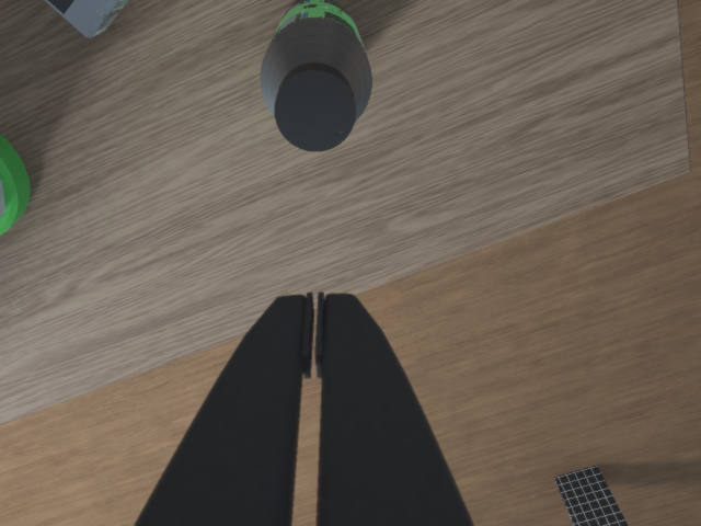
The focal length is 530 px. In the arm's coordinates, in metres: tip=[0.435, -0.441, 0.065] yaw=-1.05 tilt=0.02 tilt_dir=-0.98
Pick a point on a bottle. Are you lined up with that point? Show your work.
Bottle: pixel (314, 84)
Spot straight below the gripper: (319, 121)
Gap right in the picture ≈ -0.001 m
Gap up in the picture ≈ 0.013 m
Picture right, in the arm's axes = (cos(yaw), sin(yaw)) = (cos(-1.05), sin(-1.05)) = (0.498, -0.867)
Picture up, in the arm's axes = (-sin(yaw), cos(yaw)) = (0.867, 0.498)
Move = gap right × picture right + gap up × picture up = -0.001 × (0.498, -0.867) + 0.013 × (0.867, 0.498) = (0.011, 0.007) m
New position = tip + move = (0.435, -0.441) + (0.011, 0.007) = (0.446, -0.434) m
Length of the move = √(0.011² + 0.007²) = 0.013 m
Lined up (within 0.02 m)? 0.013 < 0.02, so yes
